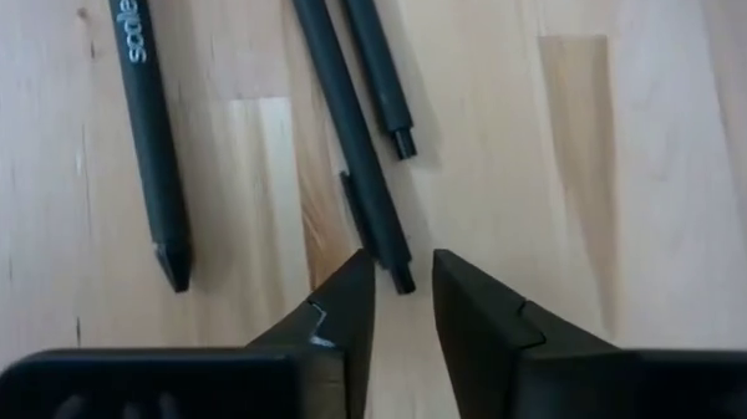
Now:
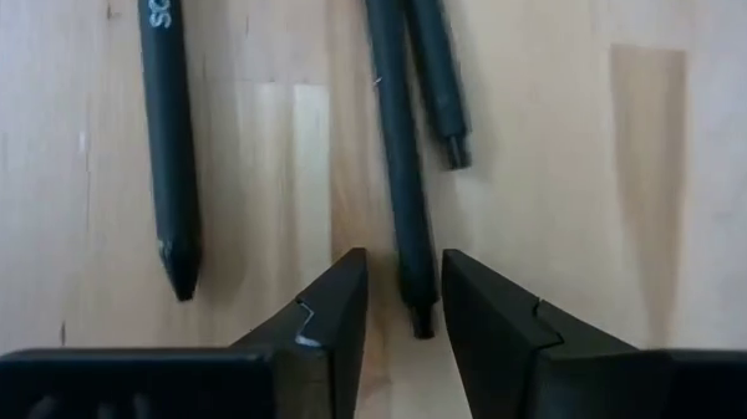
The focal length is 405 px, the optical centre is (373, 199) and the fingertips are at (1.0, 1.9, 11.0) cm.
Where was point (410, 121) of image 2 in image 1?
[362, 121]
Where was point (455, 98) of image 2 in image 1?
[398, 97]
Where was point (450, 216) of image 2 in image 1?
[406, 202]
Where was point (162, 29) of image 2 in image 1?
[140, 63]
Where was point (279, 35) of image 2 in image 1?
[242, 57]
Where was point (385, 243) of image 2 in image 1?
[351, 229]
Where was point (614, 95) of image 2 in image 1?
[545, 82]
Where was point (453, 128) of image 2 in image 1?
[397, 124]
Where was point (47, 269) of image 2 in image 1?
[59, 273]
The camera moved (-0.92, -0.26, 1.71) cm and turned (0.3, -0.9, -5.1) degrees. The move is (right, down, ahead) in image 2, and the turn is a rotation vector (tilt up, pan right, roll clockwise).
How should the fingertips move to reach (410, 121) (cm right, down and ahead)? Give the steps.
Same point in image 1: (362, 121)
Lens distortion: small
Without the rotation = (362, 121) rotated by (-0.3, 0.9, 5.1) degrees = (375, 123)
Parallax in x = 375 - 410 = -35 px
Pixels from centre = 375 - 373 = 2 px
Depth = (focal length * move right - pixels from centre * move ahead) / parallax = (405 * (-0.92) - 2 * 1.71) / (-35) = (-372.6 - 3.42) / (-35) = -376.02 / (-35) = 10.7 cm
Right of the camera = (x - centre x) * depth / focal length = (410 - 373) * 10.7 / 405 = 1.0 cm
Down from the camera = (y - centre y) * depth / focal length = (121 - 199) * 10.7 / 405 = -2.1 cm
From the fingertips = (right, down, depth) - fingertips = (1.0, -2.1, 10.7) - (1.0, 1.9, 11.0) = (0.0, -4.0, -0.3) cm
Is that point where the fingertips would close? no
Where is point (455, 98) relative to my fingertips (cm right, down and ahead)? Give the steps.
Same point in image 1: (398, 97)
Lens distortion: small
Without the rotation = (398, 97) rotated by (-0.3, 0.9, 5.1) degrees = (413, 102)
Parallax in x = 413 - 455 = -42 px
Pixels from centre = 413 - 373 = 40 px
Depth = (focal length * move right - pixels from centre * move ahead) / parallax = (405 * (-0.92) - 40 * 1.71) / (-42) = (-372.6 - 68.4) / (-42) = -441 / (-42) = 10.5 cm
Right of the camera = (x - centre x) * depth / focal length = (455 - 373) * 10.5 / 405 = 2.1 cm
Down from the camera = (y - centre y) * depth / focal length = (98 - 199) * 10.5 / 405 = -2.6 cm
From the fingertips = (right, down, depth) - fingertips = (2.1, -2.6, 10.5) - (1.0, 1.9, 11.0) = (1.1, -4.5, -0.5) cm
Is that point where the fingertips would close? no
